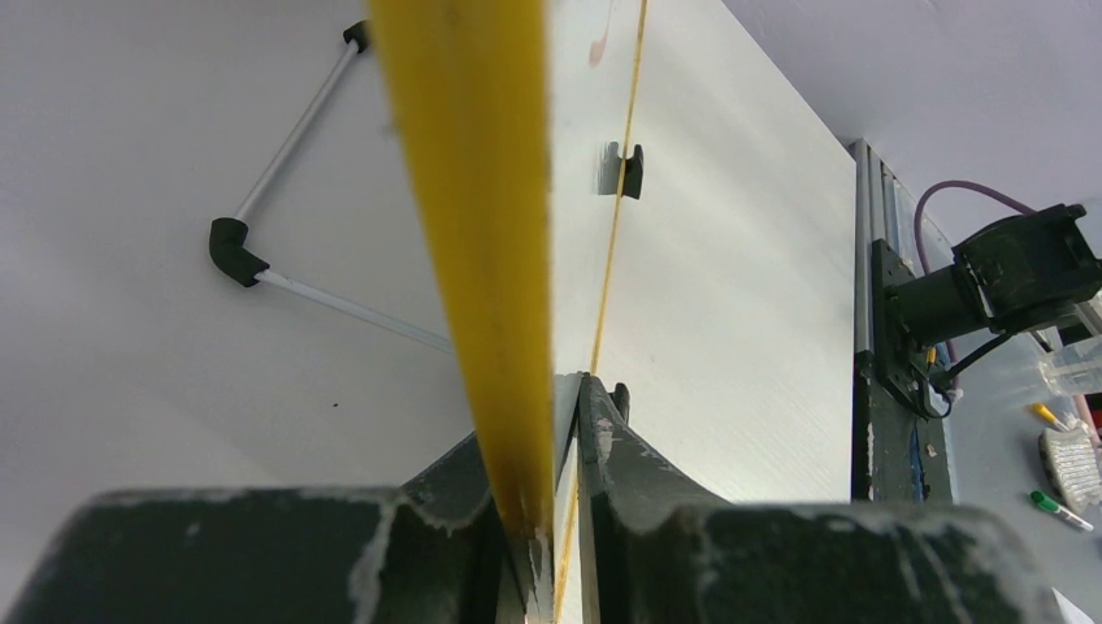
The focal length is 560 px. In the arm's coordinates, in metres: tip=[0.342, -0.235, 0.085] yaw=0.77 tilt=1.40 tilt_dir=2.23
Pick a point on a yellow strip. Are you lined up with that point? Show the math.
Yellow strip: pixel (456, 46)
Going straight down, the gripper lands at: (433, 450)
Error right in the picture: about -0.067 m (measured parallel to the ground, though from here the point appears right of the landing spot)
Error up in the picture: about -0.014 m (measured parallel to the ground, though from here the point appears above the landing spot)
Picture right, in the arm's axes = (cos(yaw), sin(yaw)) = (cos(0.77), sin(0.77)) = (0.718, 0.696)
Picture up, in the arm's axes = (-sin(yaw), cos(yaw)) = (-0.696, 0.718)
Move = error right * picture right + error up * picture up = -0.067 * (0.718, 0.696) + (-0.014) * (-0.696, 0.718) = (-0.038, -0.057) m
Goal = tip + move = (0.342, -0.235) + (-0.038, -0.057) = (0.304, -0.292) m
Distance to move = sqrt((-0.038)^2 + (-0.057)^2) = 0.069 m
Lined up (within 0.02 m)? 0.069 >= 0.02, so no
